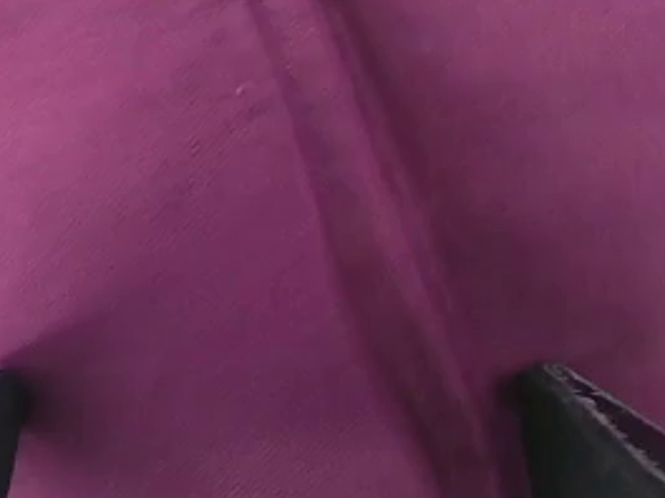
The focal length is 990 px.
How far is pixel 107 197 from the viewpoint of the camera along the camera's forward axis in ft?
0.48

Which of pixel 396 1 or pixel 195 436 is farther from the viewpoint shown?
pixel 195 436

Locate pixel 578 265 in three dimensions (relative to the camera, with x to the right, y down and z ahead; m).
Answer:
(0.037, 0.002, 0.147)

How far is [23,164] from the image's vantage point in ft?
0.48

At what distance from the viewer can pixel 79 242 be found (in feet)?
0.49

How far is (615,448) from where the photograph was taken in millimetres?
107

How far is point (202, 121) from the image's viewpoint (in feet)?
0.47

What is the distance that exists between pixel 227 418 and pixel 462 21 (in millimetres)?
71

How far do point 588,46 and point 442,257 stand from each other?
3.7cm

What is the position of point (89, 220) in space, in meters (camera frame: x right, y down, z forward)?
(-0.037, -0.004, 0.149)

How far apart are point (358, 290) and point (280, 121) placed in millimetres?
28

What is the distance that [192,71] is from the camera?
141mm

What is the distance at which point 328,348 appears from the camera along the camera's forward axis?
152 mm

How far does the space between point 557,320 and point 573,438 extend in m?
0.03

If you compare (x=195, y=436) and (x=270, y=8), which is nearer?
(x=270, y=8)

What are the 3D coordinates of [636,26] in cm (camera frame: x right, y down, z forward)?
(4.2, -3.1, 13.6)

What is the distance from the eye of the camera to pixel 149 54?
0.14 m

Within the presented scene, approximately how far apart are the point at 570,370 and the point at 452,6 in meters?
0.06

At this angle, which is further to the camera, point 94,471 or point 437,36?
point 94,471

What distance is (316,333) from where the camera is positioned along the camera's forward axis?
15.1 centimetres
